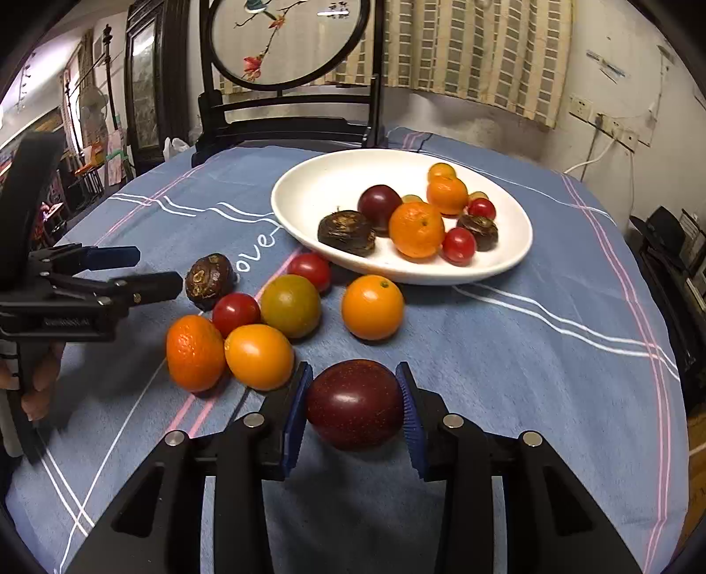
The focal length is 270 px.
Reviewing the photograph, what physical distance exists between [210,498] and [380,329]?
132mm

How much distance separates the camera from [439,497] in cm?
10.2

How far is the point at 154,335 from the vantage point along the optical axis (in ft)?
0.52

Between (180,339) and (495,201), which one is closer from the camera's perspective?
(180,339)

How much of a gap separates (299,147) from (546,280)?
1.426 ft

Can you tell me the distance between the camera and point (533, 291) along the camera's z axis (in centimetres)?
19.6

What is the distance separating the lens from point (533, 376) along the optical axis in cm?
14.5

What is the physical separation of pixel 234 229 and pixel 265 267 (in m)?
0.07

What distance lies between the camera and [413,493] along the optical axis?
0.342 ft

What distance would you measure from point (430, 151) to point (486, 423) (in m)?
0.45

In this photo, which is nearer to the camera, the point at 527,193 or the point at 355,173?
the point at 355,173

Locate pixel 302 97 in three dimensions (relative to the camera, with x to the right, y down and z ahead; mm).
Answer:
(-84, -326, 343)

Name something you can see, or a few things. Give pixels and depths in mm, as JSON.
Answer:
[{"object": "white oval plate", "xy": [308, 186], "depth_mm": 278}, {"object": "mandarin", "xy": [193, 353], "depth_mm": 119}, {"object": "dark red plum", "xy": [355, 404], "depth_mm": 92}, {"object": "greenish tomato", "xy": [291, 305], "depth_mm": 147}]

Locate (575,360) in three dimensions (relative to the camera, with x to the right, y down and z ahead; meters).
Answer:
(0.165, 0.045, 0.150)

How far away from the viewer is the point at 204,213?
26.7cm

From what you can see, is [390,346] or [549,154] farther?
[549,154]

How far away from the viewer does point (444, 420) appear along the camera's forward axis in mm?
76

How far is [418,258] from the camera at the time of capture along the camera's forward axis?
8.24 inches
